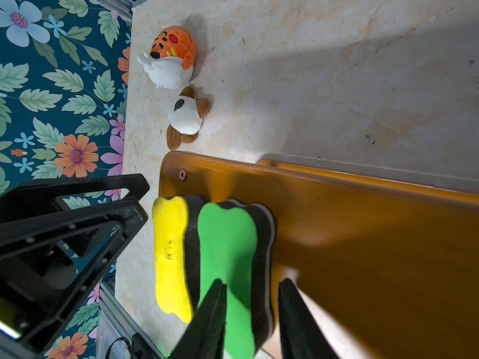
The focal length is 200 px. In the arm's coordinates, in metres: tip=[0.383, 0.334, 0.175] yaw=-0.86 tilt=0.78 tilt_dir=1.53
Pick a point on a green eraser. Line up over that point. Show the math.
Green eraser: pixel (226, 246)
Spot straight below the gripper: (246, 289)
Offset right in the picture: about -0.011 m
Offset up in the picture: about 0.018 m
Picture right, in the arm's axes = (cos(yaw), sin(yaw)) = (cos(-0.86), sin(-0.86)) = (0.652, -0.758)
Picture up, in the arm's axes = (-sin(yaw), cos(yaw)) = (0.758, 0.652)
Move = offset right * picture right + offset up * picture up = -0.011 * (0.652, -0.758) + 0.018 * (0.758, 0.652) = (0.006, 0.020) m
New position = tip + move = (0.383, 0.334) + (0.006, 0.020) = (0.389, 0.354) m
Length of the move = sqrt(0.006^2 + 0.020^2) = 0.021 m
Lined up before moving (within 0.02 m)? 0.021 >= 0.02, so no
